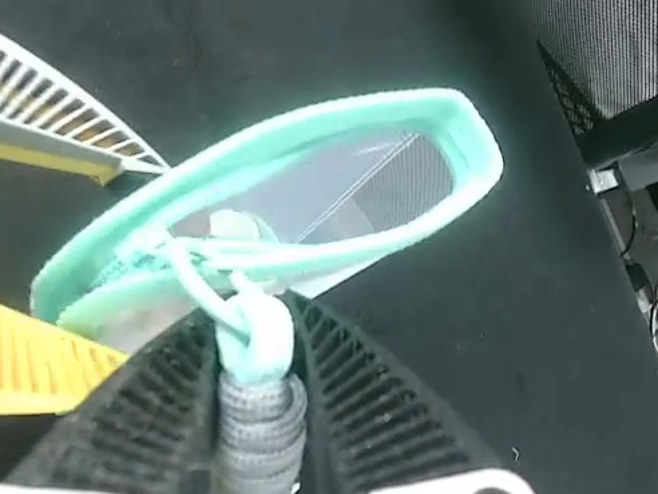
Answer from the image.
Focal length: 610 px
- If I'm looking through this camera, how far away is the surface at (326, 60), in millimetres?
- 422 millimetres
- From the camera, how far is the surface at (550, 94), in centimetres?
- 52.5 centimetres
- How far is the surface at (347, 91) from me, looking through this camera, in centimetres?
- 42.3 centimetres
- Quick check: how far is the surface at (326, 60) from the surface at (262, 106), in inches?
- 2.6 inches
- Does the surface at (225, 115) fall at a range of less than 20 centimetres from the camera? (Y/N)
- N
